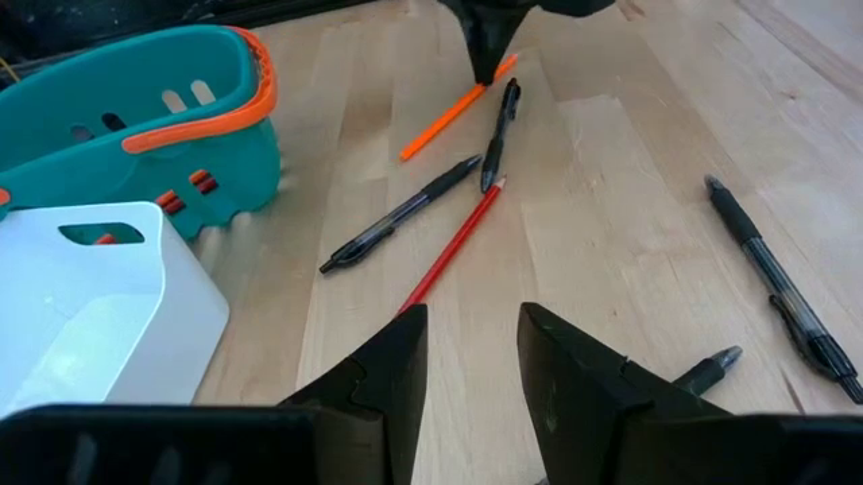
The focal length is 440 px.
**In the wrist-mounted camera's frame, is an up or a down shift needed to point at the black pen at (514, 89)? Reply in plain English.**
Up, toward the black pen at (514, 89).

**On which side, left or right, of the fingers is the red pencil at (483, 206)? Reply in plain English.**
Easy: right.

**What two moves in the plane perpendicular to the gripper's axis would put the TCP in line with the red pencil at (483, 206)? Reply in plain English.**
Shift 2.2 centimeters to the right and 2.0 centimeters down.

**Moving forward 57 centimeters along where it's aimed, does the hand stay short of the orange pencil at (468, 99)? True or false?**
false

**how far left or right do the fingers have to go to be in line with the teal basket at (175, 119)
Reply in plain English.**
It comes to 16.6 centimeters to the left.

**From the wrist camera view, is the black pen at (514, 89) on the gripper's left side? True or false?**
false

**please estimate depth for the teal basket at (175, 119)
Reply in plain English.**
Estimated at 25.9 centimeters.

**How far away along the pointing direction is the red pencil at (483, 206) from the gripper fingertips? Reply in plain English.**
19.1 centimeters.

